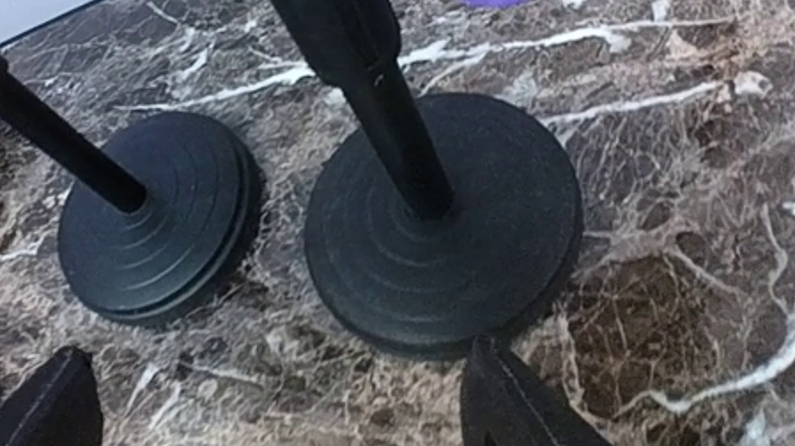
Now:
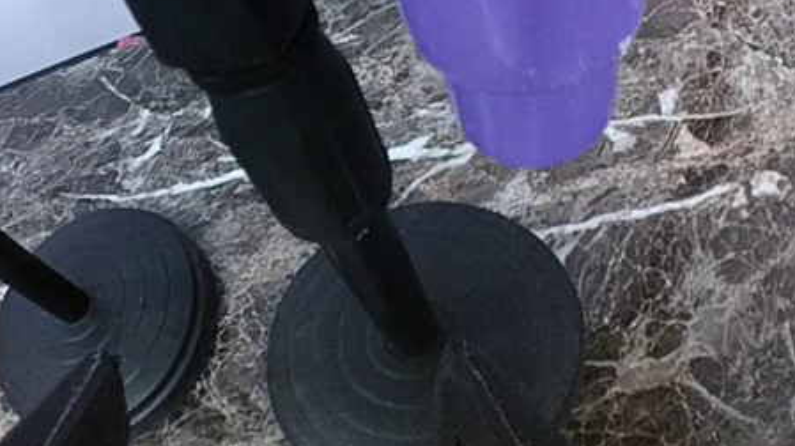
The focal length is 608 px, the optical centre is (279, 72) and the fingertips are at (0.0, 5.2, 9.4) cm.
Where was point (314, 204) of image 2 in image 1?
[338, 47]
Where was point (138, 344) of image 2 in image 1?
[191, 226]
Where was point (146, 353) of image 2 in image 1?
[197, 233]
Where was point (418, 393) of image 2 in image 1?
[435, 253]
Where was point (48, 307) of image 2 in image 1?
[110, 198]
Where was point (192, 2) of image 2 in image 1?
out of view
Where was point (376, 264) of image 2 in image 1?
[389, 110]
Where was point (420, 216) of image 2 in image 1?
[437, 104]
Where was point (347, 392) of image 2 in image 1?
[375, 253]
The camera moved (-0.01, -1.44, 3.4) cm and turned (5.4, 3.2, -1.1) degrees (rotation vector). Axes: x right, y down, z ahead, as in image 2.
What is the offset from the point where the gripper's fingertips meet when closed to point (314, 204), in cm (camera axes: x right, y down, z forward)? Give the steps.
Same point in image 1: (338, 47)
Lens distortion: small
Without the rotation = (338, 47) rotated by (-5.4, -3.2, 1.1) degrees = (304, 105)
Shift in y = 105 - 204 = -99 px
Pixels from centre = 105 - 72 = 33 px
Depth = (focal length · move down - pixels from centre · move ahead) / shift = (608 · (-1.44) - 33 · 3.4) / (-99) = (-875.52 - 112.2) / (-99) = -987.72 / (-99) = 10.0 cm
Right of the camera = (x - centre x) · depth / focal length = (314 - 279) · 10.0 / 608 = 0.6 cm
Down from the camera = (y - centre y) · depth / focal length = (204 - 72) · 10.0 / 608 = 2.2 cm
Offset = (right, down, depth) - fingertips = (0.6, 2.2, 10.0) - (0.0, 5.2, 9.4) = (0.6, -3.0, 0.6) cm
Between the fingers? no
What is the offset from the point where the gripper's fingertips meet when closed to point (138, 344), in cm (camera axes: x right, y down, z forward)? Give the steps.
Same point in image 1: (191, 226)
Lens distortion: too large to triangulate
Depth ≈ 21.3 cm
Right of the camera ≈ -5.4 cm
Down from the camera ≈ 10.4 cm
Offset = (right, down, depth) - fingertips = (-5.4, 10.4, 21.3) - (0.0, 5.2, 9.4) = (-5.4, 5.2, 11.9) cm
Between the fingers? no
